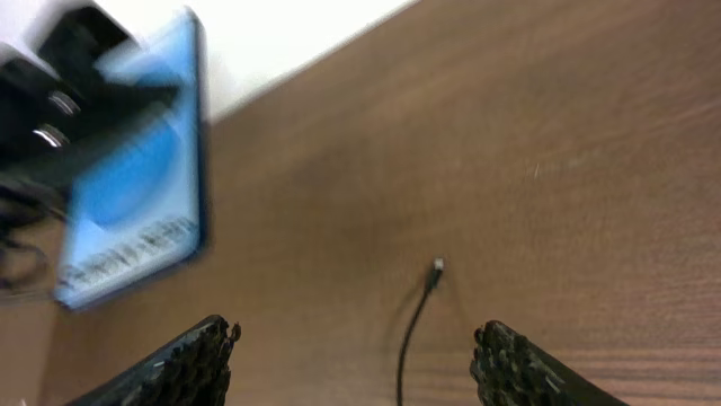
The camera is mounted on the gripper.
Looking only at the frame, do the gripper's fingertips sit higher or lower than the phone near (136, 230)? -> In the frame, the gripper's fingertips appear lower than the phone near (136, 230).
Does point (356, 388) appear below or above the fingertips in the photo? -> Point (356, 388) appears below the fingertips in the photo.
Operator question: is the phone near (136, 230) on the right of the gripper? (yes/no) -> No
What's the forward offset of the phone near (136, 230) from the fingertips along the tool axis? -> Looks like 0.054 m.
